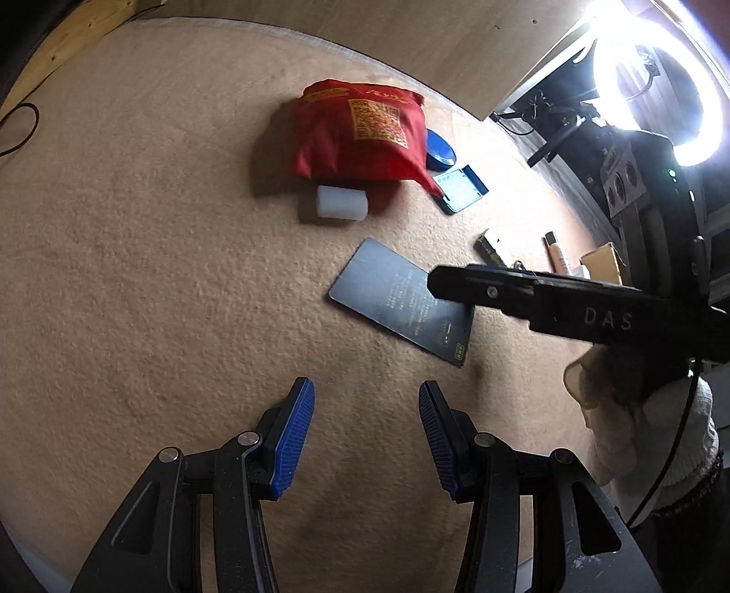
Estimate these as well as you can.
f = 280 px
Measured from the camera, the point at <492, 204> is 24.9 cm away.
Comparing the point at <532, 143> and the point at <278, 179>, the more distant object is the point at <532, 143>.
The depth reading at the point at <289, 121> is 16.8 cm.
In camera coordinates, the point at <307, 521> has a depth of 10.7 cm.
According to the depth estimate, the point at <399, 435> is 14.1 cm from the camera.
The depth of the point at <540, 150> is 34.0 cm.
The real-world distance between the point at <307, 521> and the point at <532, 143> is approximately 67.2 cm.
